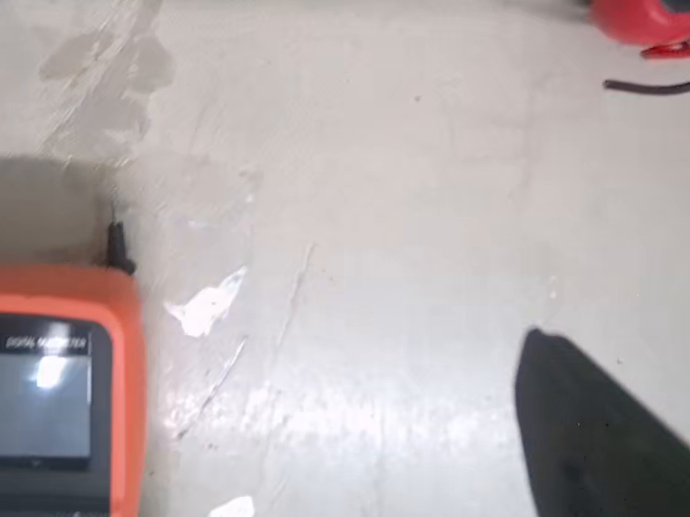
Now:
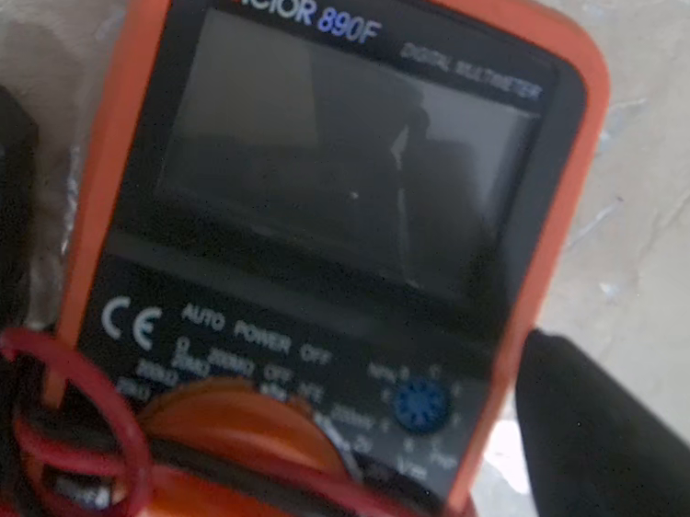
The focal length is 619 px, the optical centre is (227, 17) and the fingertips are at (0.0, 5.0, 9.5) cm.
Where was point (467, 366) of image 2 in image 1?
[95, 507]
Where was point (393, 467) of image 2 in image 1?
out of view
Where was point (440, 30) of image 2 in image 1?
[25, 325]
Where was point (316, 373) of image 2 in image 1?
out of view
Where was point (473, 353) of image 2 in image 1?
[96, 499]
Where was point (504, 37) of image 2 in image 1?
[58, 319]
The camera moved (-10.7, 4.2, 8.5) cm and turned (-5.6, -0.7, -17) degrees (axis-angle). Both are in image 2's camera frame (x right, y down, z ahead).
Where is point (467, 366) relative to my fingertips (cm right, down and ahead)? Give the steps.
Match in image 1: (95, 507)
Lens distortion: small
Corrected for the turn = (95, 507) rotated by (5.6, 0.7, 17) degrees = (-9, 361)
Shift in x = -9 − 467 = -476 px
Pixels from centre = -9 − 227 = -236 px
Depth = (focal length × move right − pixels from centre × move ahead) / shift = (619 × (-10.7) − (-236) × 8.5) / (-476) = (-6623.3 − (-2006)) / (-476) = -4617.3 / (-476) = 9.7 cm
Right of the camera ≈ 3.8 cm
Down from the camera ≈ 5.1 cm
From the fingertips = (right, down, depth) − fingertips = (3.8, 5.1, 9.7) − (0.0, 5.0, 9.5) = (3.8, 0.1, 0.2) cm
Is that point where the fingertips would close? maybe
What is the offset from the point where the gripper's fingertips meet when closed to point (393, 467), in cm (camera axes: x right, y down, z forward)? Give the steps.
Match in image 1: out of view, so can't triangulate
Depth ≈ 10.1 cm
Right of the camera ≈ 2.7 cm
Down from the camera ≈ 6.9 cm
From the fingertips = (right, down, depth) − fingertips = (2.7, 6.9, 10.1) − (0.0, 5.0, 9.5) = (2.7, 1.9, 0.6) cm
Is that point where the fingertips would close? no
